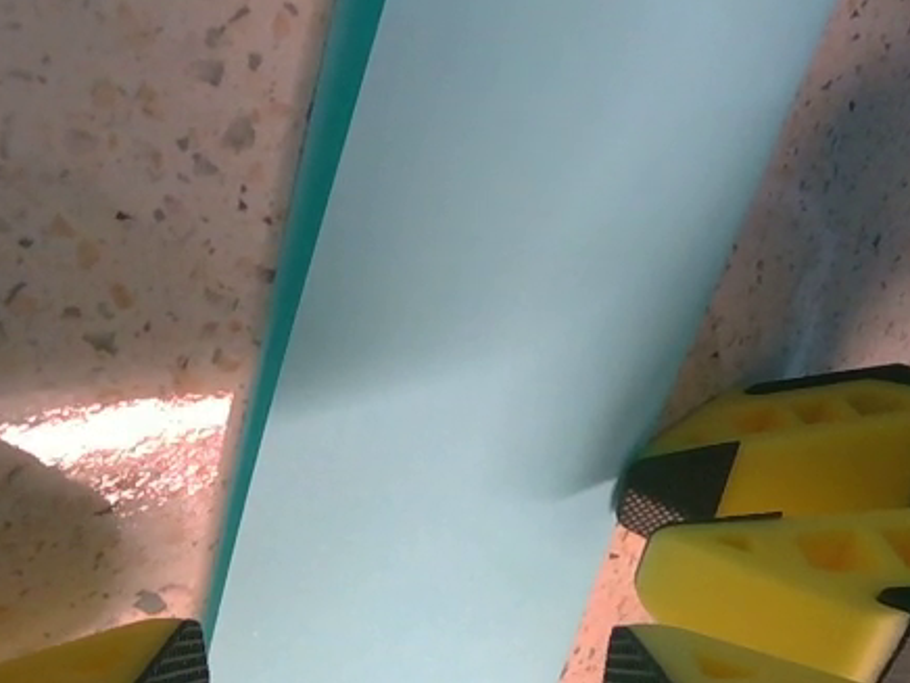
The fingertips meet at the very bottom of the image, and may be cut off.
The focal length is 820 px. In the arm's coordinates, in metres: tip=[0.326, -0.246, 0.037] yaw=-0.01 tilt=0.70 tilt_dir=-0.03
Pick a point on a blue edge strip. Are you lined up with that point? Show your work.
Blue edge strip: pixel (314, 195)
Where the gripper would land if lowered vertically: (282, 541)
Gap right in the picture ≈ 0.008 m
Gap up in the picture ≈ 0.047 m
Picture right, in the arm's axes = (cos(yaw), sin(yaw)) = (cos(-0.01), sin(-0.01)) = (1.000, -0.010)
Picture up, in the arm's axes = (-sin(yaw), cos(yaw)) = (0.010, 1.000)
Move = gap right * picture right + gap up * picture up = 0.008 * (1.000, -0.010) + 0.047 * (0.010, 1.000) = (0.008, 0.047) m
Target = tip + move = (0.326, -0.246) + (0.008, 0.047) = (0.334, -0.199) m
Distance to move = sqrt(0.008^2 + 0.047^2) = 0.048 m
Lined up (within 0.02 m)? 0.048 >= 0.02, so no
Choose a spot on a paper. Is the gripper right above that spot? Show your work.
Paper: pixel (600, 28)
Where the gripper would land if lowered vertically: (282, 541)
Gap right in the picture ≈ 0.054 m
Gap up in the picture ≈ 0.063 m
Picture right, in the arm's axes = (cos(yaw), sin(yaw)) = (cos(-0.01), sin(-0.01)) = (1.000, -0.010)
Picture up, in the arm's axes = (-sin(yaw), cos(yaw)) = (0.010, 1.000)
Move = gap right * picture right + gap up * picture up = 0.054 * (1.000, -0.010) + 0.063 * (0.010, 1.000) = (0.055, 0.062) m
Target = tip + move = (0.326, -0.246) + (0.055, 0.062) = (0.381, -0.184) m
Distance to move = sqrt(0.055^2 + 0.062^2) = 0.083 m
Lined up (within 0.02 m)? 0.083 >= 0.02, so no
